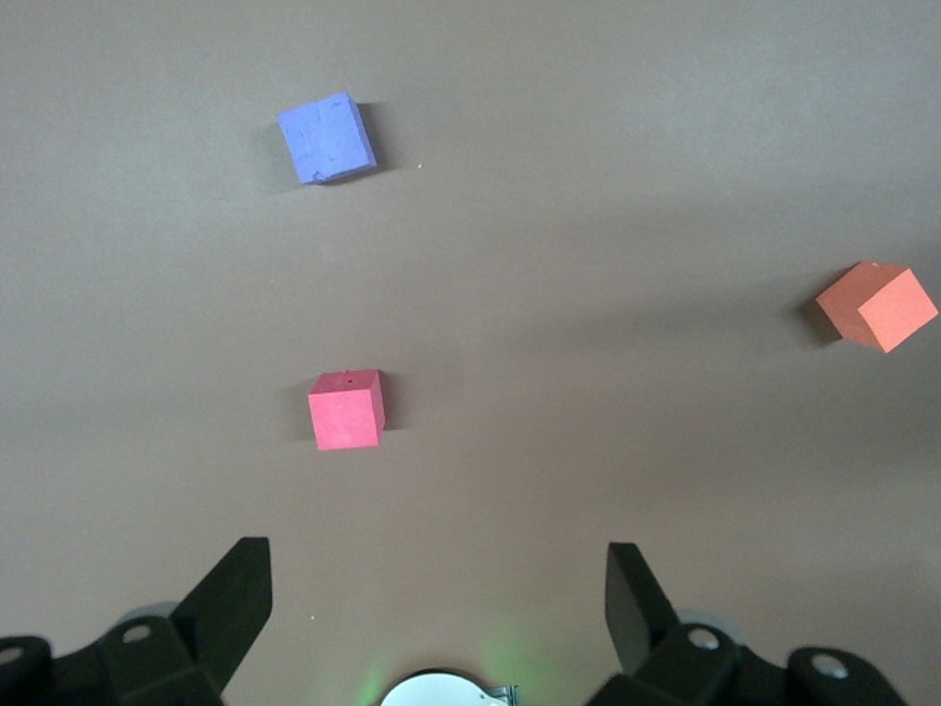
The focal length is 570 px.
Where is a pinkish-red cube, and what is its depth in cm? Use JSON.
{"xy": [349, 411], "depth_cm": 54.4}
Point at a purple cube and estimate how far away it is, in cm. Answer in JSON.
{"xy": [327, 140], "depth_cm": 47.5}
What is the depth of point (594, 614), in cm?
69.7
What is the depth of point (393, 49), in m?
0.51
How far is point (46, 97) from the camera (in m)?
0.51
